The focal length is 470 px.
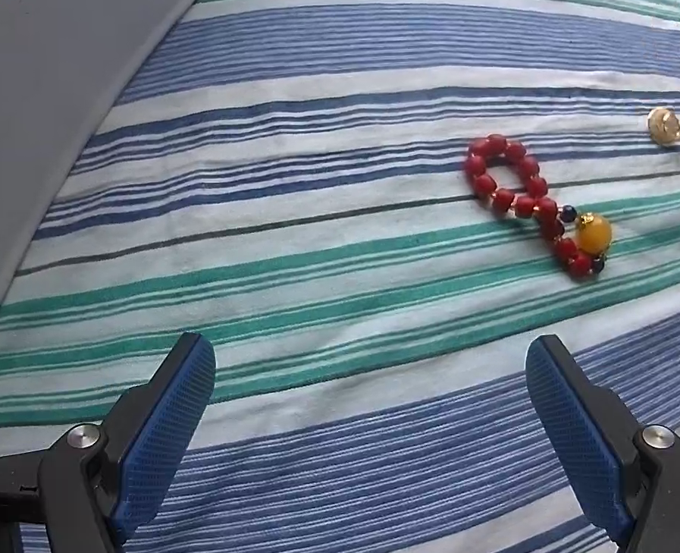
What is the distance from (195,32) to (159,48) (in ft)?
0.069

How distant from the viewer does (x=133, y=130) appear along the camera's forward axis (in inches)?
7.42

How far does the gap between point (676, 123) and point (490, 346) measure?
7.55 inches

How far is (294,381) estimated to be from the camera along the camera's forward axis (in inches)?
6.46

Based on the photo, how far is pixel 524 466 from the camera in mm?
160

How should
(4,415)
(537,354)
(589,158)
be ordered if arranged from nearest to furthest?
(537,354) < (4,415) < (589,158)

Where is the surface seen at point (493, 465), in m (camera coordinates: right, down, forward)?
(0.056, 0.073, 0.160)

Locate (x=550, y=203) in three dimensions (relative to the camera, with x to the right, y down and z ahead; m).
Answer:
(0.090, -0.030, 0.184)

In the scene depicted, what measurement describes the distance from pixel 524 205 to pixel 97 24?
0.645 feet

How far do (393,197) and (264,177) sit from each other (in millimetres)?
54

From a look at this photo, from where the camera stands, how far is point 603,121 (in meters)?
0.221

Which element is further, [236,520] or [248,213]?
[248,213]

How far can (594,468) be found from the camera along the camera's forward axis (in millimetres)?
74

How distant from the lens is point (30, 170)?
0.501 feet

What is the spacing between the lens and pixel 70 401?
5.95 inches

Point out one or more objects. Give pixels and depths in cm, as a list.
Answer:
- striped spread [340, 138]: 19.8 cm

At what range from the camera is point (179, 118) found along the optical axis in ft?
0.635

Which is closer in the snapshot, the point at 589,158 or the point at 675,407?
the point at 675,407
